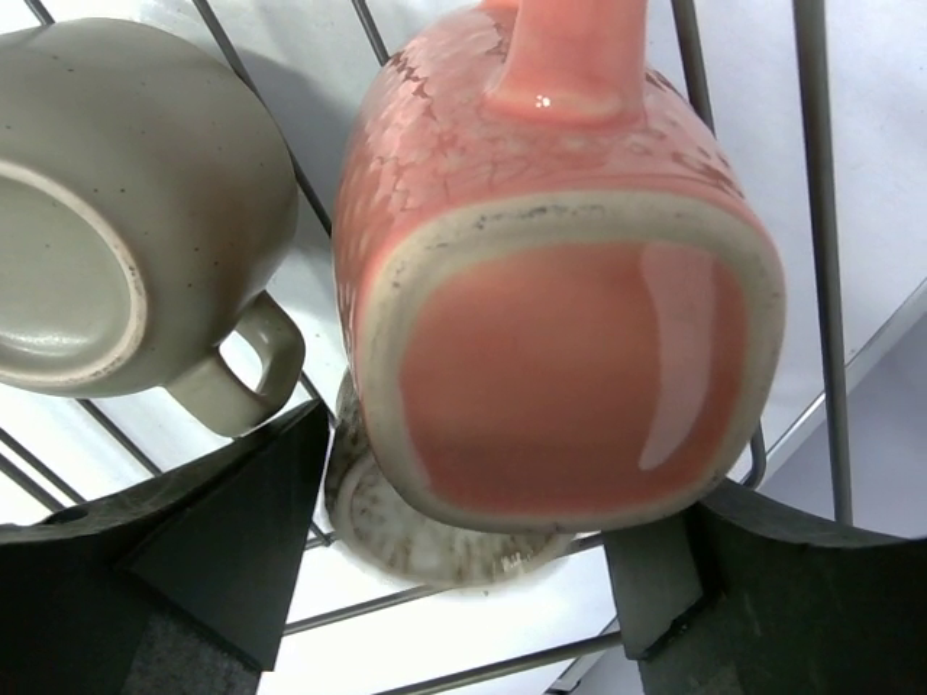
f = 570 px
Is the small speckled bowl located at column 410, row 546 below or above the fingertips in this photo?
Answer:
Below.
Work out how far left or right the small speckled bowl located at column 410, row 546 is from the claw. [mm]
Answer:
Left by 11 mm.
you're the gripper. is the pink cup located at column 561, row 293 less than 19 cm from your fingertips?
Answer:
Yes.
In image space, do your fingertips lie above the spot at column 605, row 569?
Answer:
Yes.
